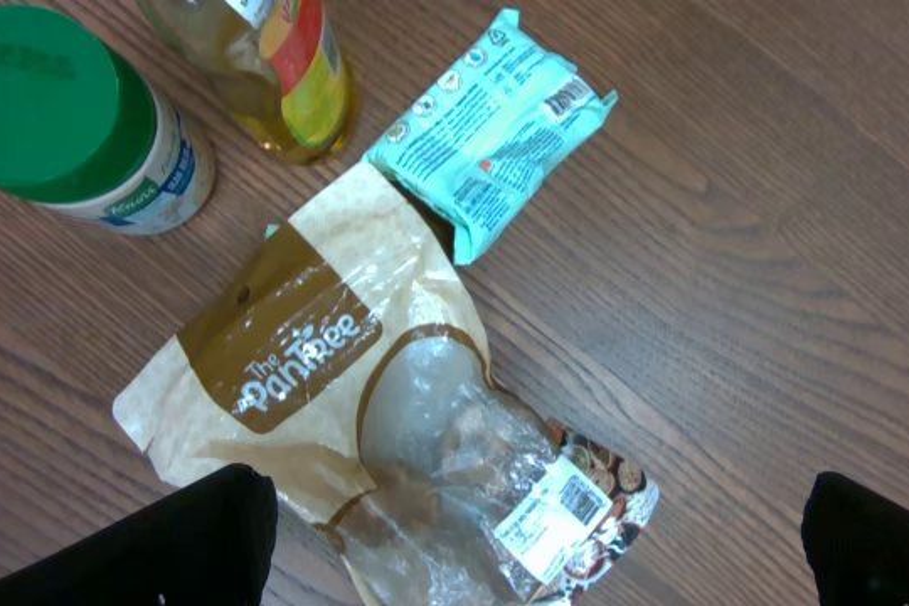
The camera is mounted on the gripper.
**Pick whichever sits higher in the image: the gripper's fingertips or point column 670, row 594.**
The gripper's fingertips

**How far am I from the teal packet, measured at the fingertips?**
208 mm

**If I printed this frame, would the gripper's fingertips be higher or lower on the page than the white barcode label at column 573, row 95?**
Lower

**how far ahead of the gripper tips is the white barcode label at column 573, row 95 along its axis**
233 mm

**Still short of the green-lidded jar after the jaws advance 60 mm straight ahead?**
Yes

